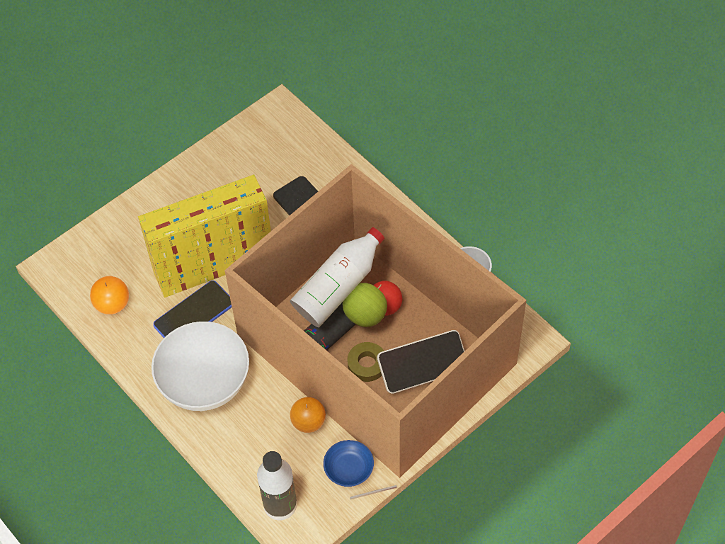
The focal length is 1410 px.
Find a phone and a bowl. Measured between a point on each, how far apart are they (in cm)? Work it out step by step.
Phone: at (419, 360), depth: about 244.6 cm
Bowl: at (200, 365), depth: about 248.6 cm
Gap across the image: about 38.5 cm
Depth gap = 248.6 - 244.6 = 4.0 cm
Distance = sqrt(gap across the image^2 + depth gap^2) = sqrt(38.5^2 + 4.0^2) = 38.7 cm
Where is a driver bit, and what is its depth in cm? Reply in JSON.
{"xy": [373, 491], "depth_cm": 235.2}
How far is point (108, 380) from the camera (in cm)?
323.4
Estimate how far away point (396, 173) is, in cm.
352.6
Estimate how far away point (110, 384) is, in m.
3.229
